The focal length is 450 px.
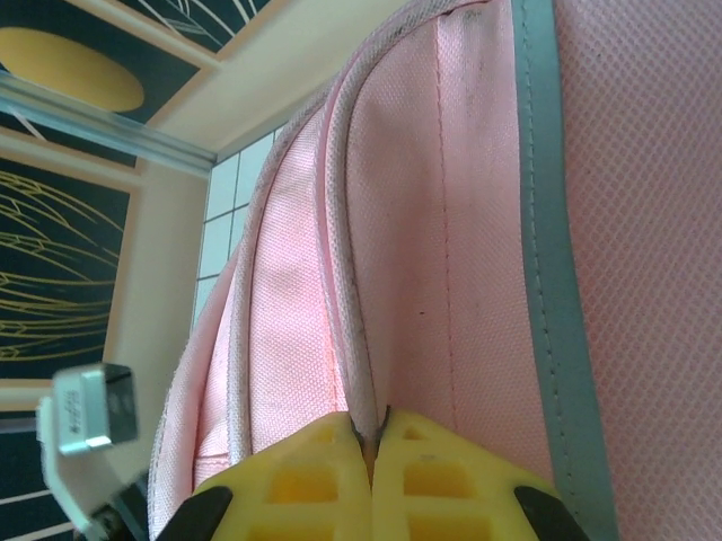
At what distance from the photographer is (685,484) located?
0.083 meters

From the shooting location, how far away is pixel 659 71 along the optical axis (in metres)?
0.100

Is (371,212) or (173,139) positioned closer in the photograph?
(371,212)

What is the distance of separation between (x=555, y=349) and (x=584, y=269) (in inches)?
0.75

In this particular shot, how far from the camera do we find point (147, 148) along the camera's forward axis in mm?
745

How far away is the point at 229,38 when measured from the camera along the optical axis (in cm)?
51.8

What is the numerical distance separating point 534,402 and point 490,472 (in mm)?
30

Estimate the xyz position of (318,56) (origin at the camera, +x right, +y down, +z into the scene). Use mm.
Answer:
(-50, -262, 532)

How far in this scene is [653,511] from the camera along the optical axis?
8.5cm

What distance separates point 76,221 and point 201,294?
0.713 feet

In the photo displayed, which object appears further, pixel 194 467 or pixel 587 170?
pixel 194 467

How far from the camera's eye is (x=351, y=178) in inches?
3.98

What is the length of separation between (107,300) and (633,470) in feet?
2.503

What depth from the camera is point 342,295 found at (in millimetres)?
91

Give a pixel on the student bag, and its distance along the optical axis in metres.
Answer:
[451,225], 0.111 metres

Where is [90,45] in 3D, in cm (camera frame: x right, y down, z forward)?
(-33.4, -28.5, 54.6)

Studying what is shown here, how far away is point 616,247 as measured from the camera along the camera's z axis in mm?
94

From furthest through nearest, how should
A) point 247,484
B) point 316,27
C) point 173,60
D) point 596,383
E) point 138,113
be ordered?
point 138,113
point 173,60
point 316,27
point 596,383
point 247,484
